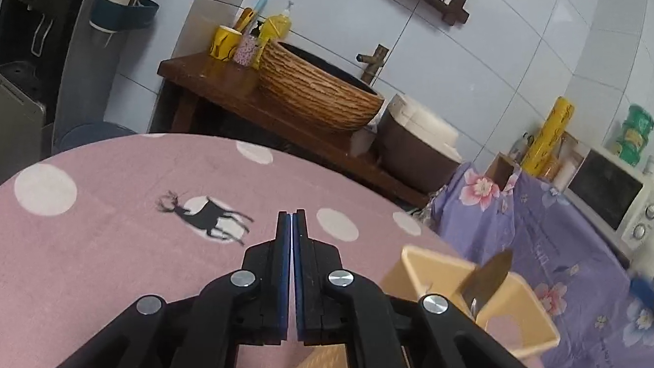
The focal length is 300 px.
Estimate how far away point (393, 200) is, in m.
0.772
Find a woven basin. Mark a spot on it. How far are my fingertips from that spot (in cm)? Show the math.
Where the fingertips would meet: pixel (291, 221), depth ≈ 13.1 cm
Woven basin: pixel (328, 97), depth ≈ 72.1 cm
Forward = object depth - fingertip depth = 72.1 - 13.1 = 59.0 cm
Right of the fingertips ≈ 8.7 cm
Down from the fingertips ≈ -14.4 cm
Straight-line distance = sqrt(forward^2 + right^2 + down^2) = sqrt(59.0^2 + 8.7^2 + (-14.4)^2) = 61.4 cm
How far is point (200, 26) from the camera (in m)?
0.822
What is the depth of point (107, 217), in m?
0.239
